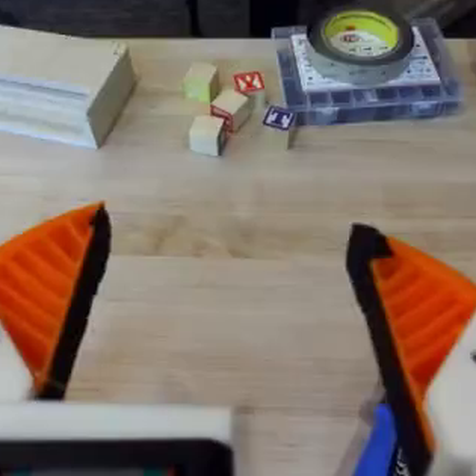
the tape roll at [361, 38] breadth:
10.7 centimetres
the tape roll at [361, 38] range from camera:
62.6 centimetres
